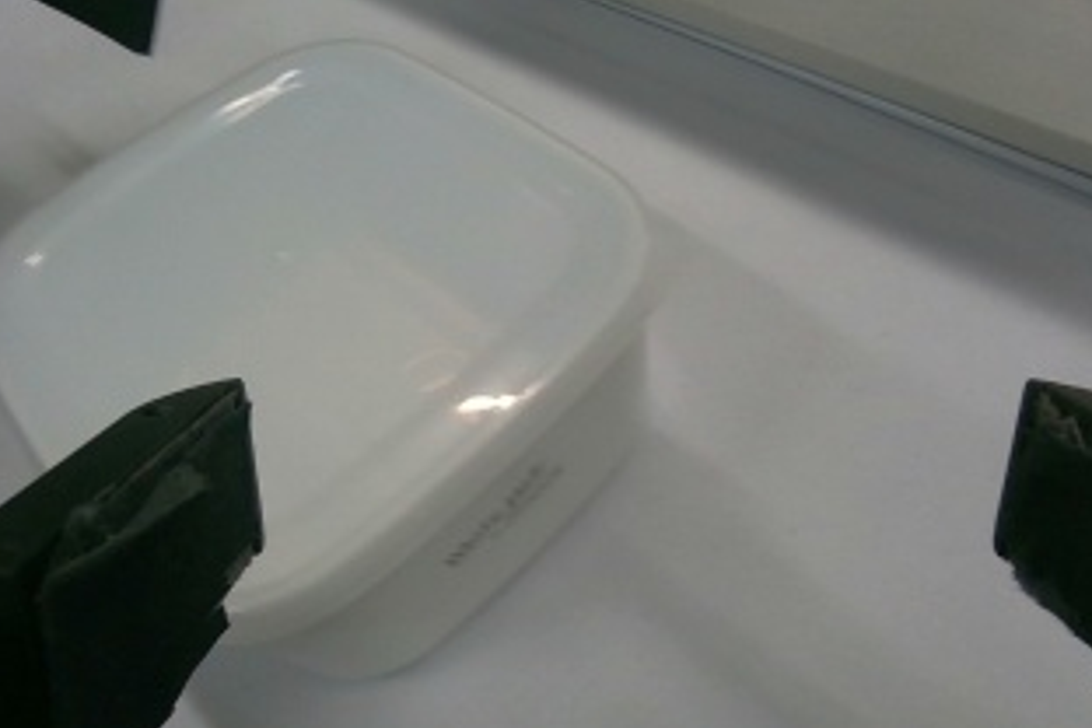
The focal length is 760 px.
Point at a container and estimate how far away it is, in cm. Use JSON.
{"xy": [344, 246], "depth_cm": 15.0}
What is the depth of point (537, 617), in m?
0.169
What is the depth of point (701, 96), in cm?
25.7
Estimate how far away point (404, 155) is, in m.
0.162
